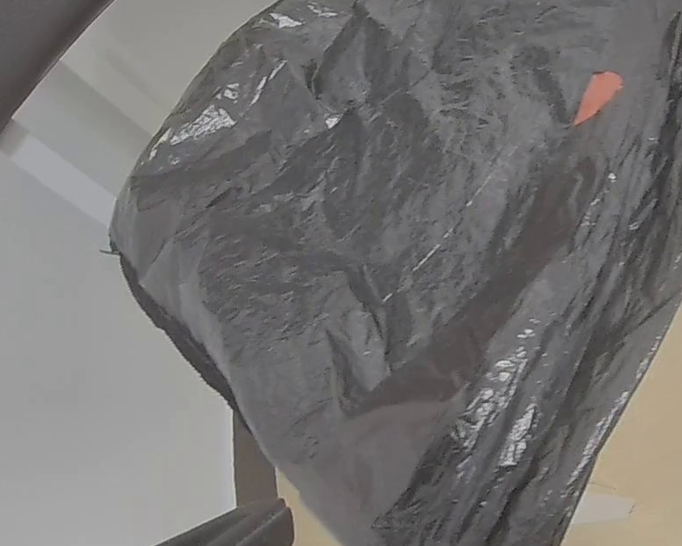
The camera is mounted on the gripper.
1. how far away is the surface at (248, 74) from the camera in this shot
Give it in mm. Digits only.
329
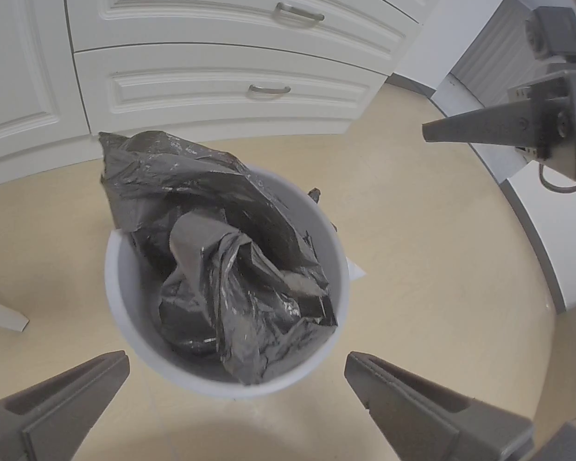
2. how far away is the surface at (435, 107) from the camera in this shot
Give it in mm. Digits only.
1901
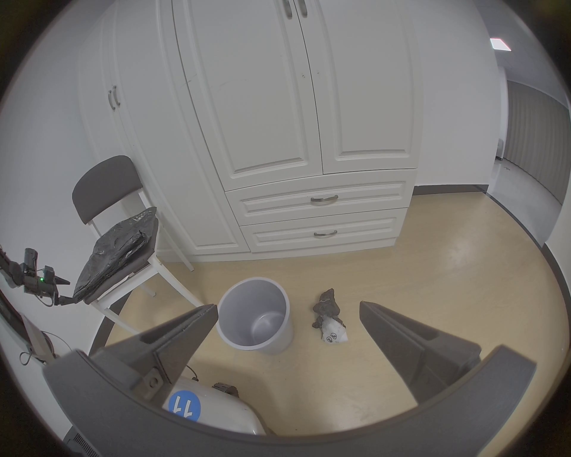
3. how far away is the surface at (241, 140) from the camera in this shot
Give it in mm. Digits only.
480
